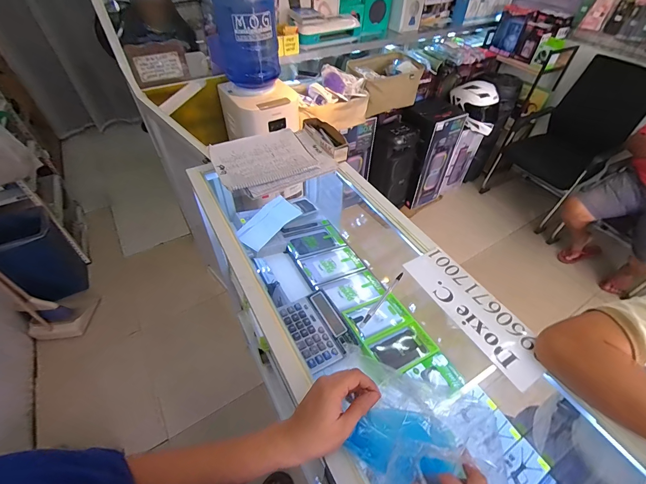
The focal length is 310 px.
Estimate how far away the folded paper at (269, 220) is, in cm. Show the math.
Edges: (243, 243), (290, 202)
Physical size ≈ 19.4 cm
Size in the image = √((290 - 243)² + (243 - 202)²) = 62 px
Depth = focal length × physical size / size in the image = 310 × 19.4 / 62 = 97.0 cm
